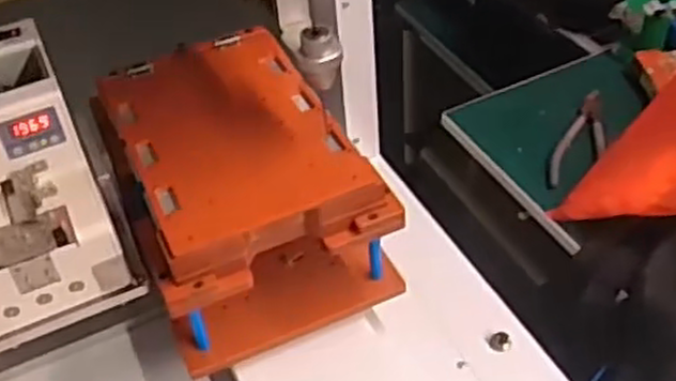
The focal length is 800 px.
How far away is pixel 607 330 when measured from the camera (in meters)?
0.699

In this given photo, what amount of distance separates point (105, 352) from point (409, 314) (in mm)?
269

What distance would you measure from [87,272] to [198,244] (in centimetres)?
9.5

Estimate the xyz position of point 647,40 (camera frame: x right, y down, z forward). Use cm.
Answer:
(33.3, -16.2, 87.4)

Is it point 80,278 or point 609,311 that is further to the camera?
point 609,311

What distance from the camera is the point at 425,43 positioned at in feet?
5.111

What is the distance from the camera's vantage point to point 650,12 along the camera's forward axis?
0.853 metres

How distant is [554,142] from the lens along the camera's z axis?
2.693ft

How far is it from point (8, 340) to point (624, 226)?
0.522 meters

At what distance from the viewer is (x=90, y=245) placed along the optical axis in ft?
1.918

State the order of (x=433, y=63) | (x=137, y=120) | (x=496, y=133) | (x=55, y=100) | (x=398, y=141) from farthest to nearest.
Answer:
(x=398, y=141) > (x=433, y=63) > (x=496, y=133) > (x=137, y=120) > (x=55, y=100)

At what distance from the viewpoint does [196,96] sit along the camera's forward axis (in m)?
0.676

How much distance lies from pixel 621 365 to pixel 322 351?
0.831 feet

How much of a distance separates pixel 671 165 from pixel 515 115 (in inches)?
7.77

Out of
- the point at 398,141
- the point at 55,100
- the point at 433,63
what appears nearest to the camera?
the point at 55,100

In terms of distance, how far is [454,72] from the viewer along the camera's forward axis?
1.544 metres

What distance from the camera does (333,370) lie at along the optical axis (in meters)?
0.648

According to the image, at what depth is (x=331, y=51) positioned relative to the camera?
57.4 centimetres

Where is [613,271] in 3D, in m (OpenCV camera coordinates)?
(0.239, 0.070, 0.709)

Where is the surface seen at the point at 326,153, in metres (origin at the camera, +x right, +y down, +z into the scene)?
(-0.009, -0.028, 0.612)

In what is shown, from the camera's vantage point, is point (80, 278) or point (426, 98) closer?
point (80, 278)

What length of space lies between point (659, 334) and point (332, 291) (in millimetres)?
261
